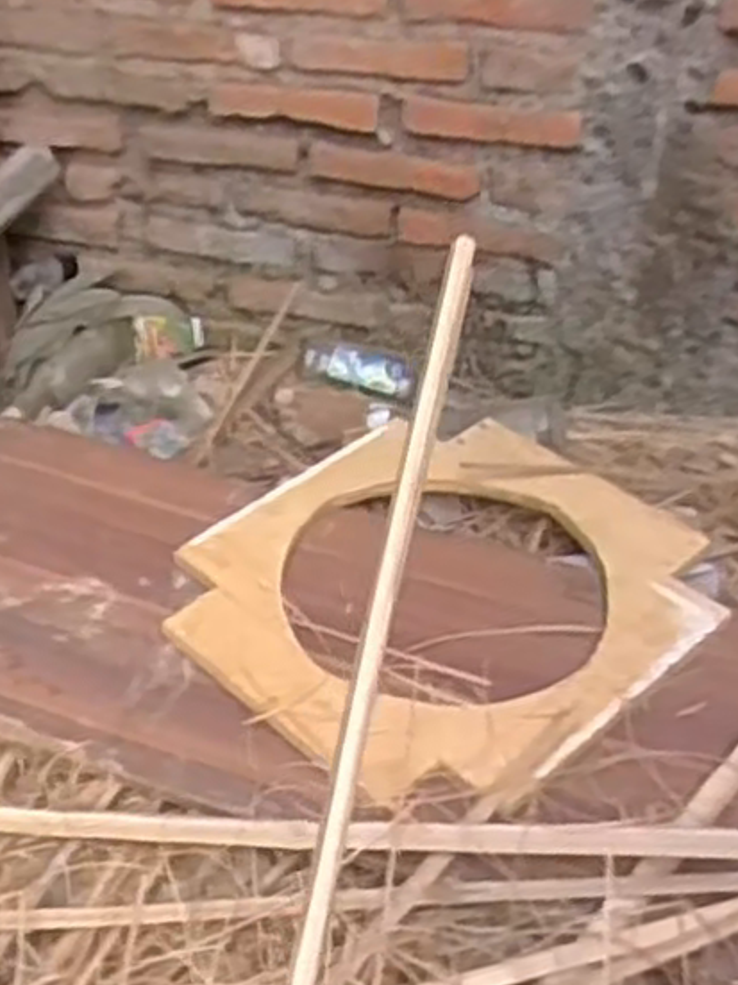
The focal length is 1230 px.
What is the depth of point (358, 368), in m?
1.606
